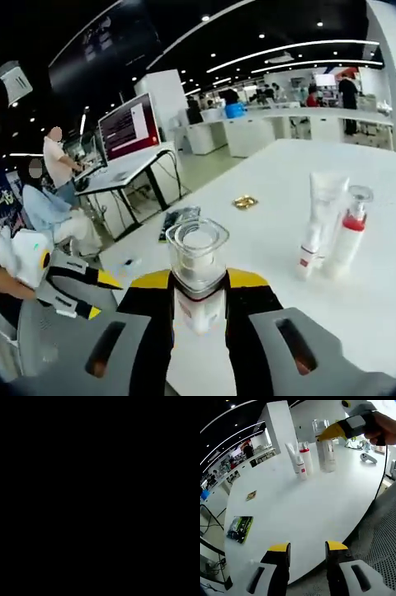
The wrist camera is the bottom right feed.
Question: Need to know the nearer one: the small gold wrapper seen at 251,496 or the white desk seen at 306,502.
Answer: white desk

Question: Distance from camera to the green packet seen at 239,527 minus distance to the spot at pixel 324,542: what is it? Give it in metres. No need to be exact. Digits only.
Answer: 0.10

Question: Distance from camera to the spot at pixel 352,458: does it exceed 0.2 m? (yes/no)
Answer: yes

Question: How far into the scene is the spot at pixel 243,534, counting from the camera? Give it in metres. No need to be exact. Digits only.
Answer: 0.24

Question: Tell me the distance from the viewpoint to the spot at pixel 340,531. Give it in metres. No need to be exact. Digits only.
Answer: 0.18

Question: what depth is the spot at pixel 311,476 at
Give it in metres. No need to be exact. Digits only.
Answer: 0.38

